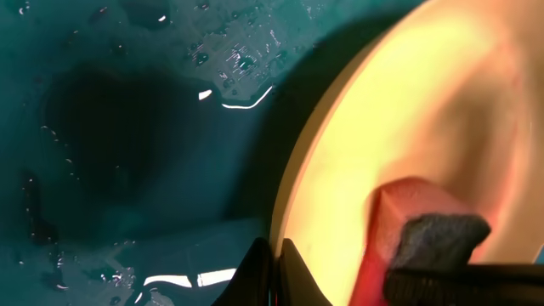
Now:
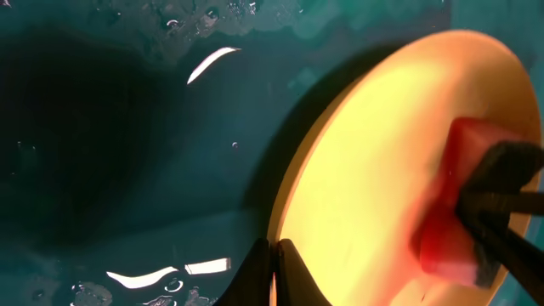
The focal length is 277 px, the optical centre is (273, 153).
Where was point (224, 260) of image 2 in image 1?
hidden
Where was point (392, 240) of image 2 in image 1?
hidden
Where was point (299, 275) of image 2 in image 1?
on the gripper
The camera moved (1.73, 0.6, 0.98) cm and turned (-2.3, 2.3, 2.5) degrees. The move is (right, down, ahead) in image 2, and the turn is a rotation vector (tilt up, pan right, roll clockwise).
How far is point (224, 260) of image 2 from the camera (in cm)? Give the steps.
In image 1: hidden, so can't triangulate
Depth by eye ≈ 11.6 cm
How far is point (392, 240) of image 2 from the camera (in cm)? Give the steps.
In image 1: hidden, so can't triangulate
Depth by eye ≈ 14.9 cm
